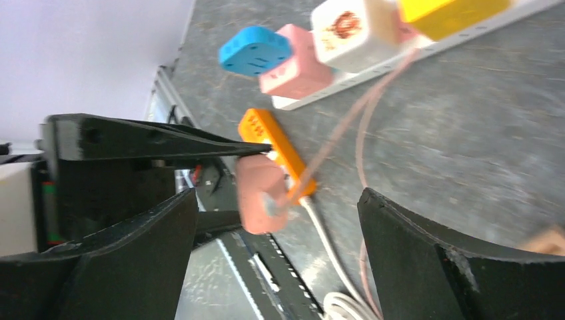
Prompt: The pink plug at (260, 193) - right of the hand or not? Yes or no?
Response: no

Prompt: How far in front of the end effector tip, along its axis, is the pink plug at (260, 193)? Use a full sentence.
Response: Along the gripper's pointing direction, the pink plug at (260, 193) lies ahead of the fingertips by 1.7 cm.

